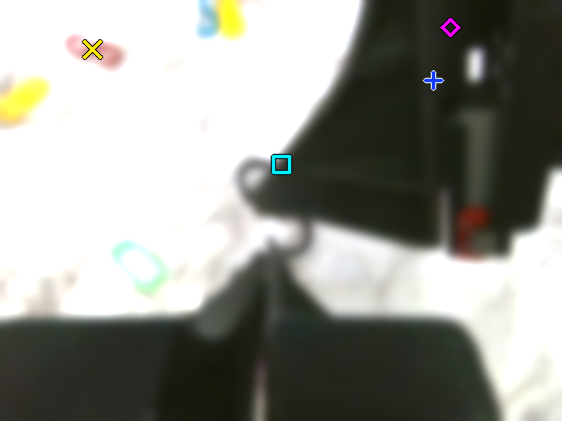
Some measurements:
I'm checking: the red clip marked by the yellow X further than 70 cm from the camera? No.
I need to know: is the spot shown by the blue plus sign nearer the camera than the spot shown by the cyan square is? Yes.
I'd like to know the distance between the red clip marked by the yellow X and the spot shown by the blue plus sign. The distance is about 33 cm.
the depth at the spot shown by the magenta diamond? The depth is 8 cm.
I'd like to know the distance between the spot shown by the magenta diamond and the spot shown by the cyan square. Around 8 cm, point to point.
